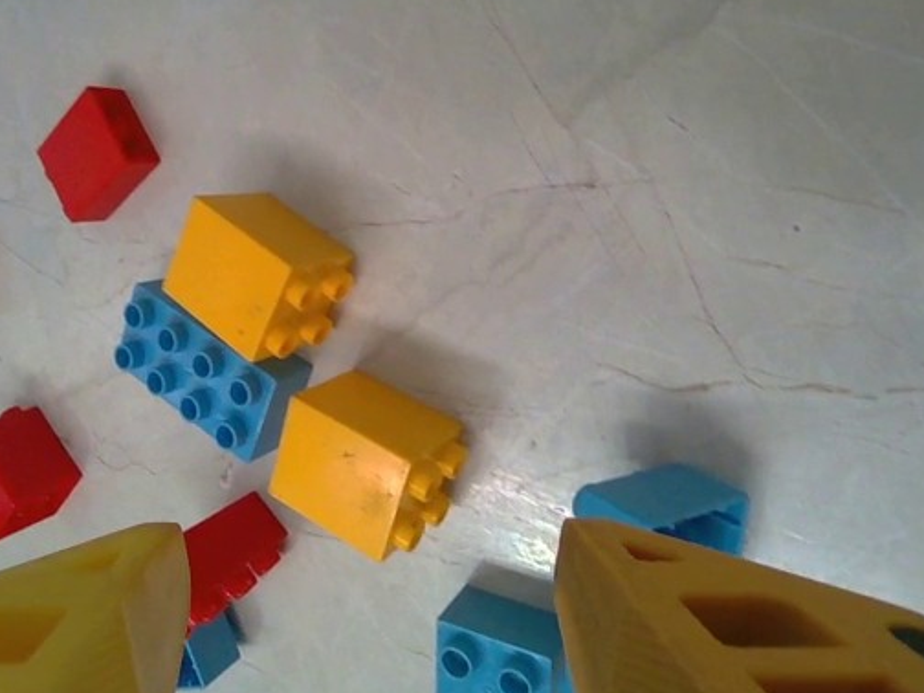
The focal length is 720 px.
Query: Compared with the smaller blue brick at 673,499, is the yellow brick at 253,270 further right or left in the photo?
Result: Left.
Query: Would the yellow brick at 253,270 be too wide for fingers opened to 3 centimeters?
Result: Yes.
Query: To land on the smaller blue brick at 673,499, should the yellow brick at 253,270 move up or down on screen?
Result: Down.
